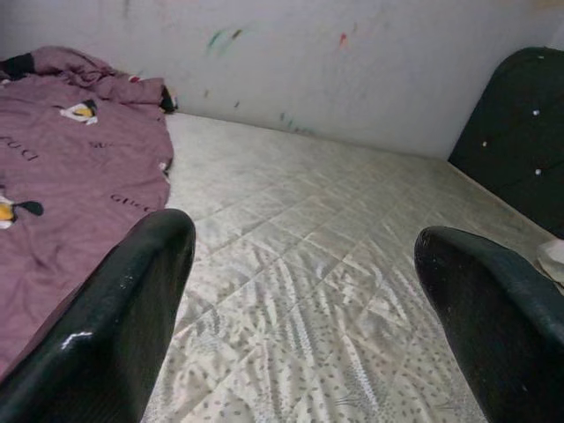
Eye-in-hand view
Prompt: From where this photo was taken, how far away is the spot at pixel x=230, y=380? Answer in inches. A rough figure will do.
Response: about 18 inches

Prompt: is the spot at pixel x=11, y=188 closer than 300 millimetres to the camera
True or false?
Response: false

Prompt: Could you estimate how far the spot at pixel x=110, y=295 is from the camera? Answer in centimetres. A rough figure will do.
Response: about 6 centimetres

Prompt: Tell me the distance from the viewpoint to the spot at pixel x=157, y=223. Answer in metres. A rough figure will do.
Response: about 0.09 metres

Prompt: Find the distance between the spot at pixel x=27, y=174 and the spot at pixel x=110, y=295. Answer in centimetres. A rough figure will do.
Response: about 77 centimetres

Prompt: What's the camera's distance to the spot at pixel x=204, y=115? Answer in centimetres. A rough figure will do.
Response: about 131 centimetres

